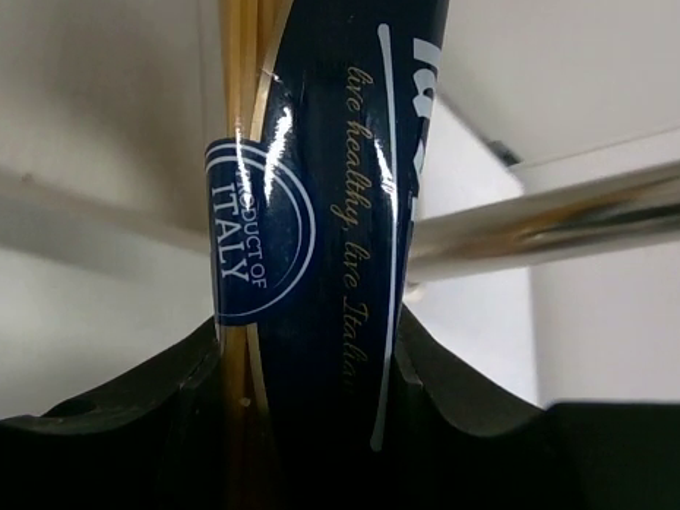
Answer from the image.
The spot at pixel (x=277, y=69): less than 1.5 in from camera? True or false? -> False
Judging from the image, how far is the blue label located at (x=328, y=174) from the spot at pixel (x=277, y=69)? -> About 0.8 in
Under 7.9 in from the camera, the blue label located at (x=328, y=174)? True or false? -> True
Who's farther from the camera here, the spot at pixel (x=636, y=273) or the spot at pixel (x=445, y=371)? -> The spot at pixel (x=636, y=273)
How far would I have to move to get from the spot at pixel (x=502, y=129) to the spot at pixel (x=388, y=88) in a straight line? -> About 18.6 in
What depth does the camera see the spot at pixel (x=502, y=129) at? -> About 21.2 in
